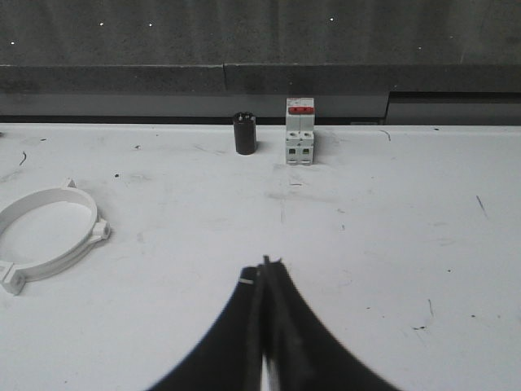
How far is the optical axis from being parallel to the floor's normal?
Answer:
47°
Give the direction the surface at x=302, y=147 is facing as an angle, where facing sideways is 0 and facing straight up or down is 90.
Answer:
1°
